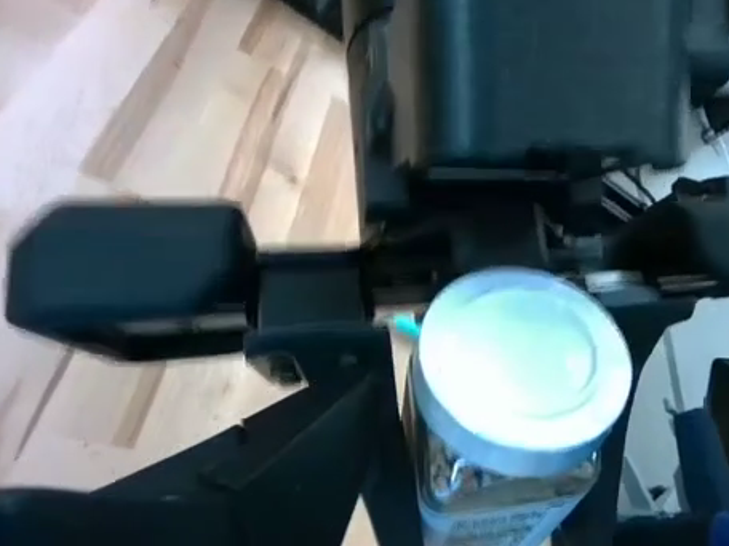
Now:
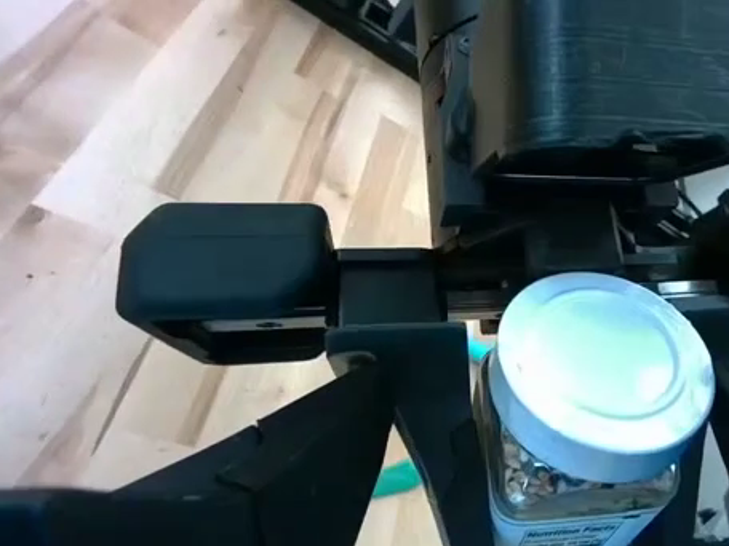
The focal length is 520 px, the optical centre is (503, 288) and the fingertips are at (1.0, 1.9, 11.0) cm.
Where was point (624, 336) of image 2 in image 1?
[543, 333]
